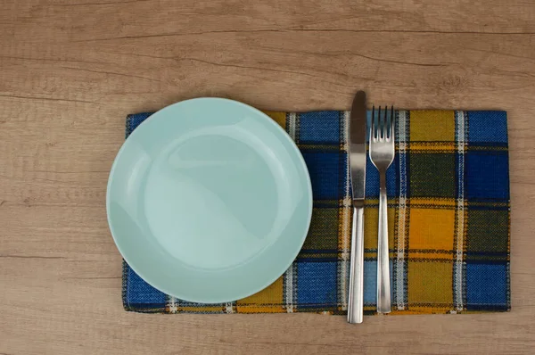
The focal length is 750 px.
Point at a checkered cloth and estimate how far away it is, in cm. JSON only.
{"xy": [420, 220], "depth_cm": 71.8}
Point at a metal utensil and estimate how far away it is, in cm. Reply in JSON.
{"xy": [357, 205], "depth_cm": 71.1}
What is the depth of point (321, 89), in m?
0.732
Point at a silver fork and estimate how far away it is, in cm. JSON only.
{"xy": [382, 165], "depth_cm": 71.2}
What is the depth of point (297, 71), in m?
0.734
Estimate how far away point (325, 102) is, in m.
0.731
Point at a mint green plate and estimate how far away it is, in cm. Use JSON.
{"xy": [209, 200], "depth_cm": 71.5}
